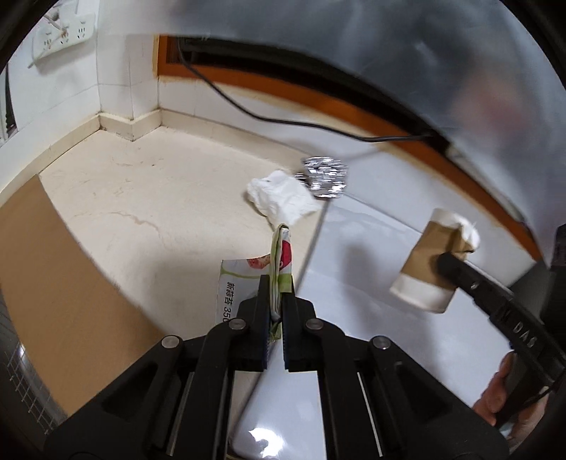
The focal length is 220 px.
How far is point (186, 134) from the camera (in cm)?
42.7
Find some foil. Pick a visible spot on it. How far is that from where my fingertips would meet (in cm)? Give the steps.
Where the fingertips would meet: at (278, 281), depth ≈ 13.1 cm
Foil: at (323, 174), depth ≈ 33.7 cm
Ahead = object depth - fingertip depth = 33.7 - 13.1 = 20.6 cm
Right of the fingertips ≈ 7.0 cm
Down from the fingertips ≈ -11.2 cm
Distance = √(ahead² + right² + down²) = √(20.6² + 7.0² + (-11.2)²) = 24.5 cm
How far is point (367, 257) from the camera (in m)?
0.308
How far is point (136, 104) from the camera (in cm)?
34.9
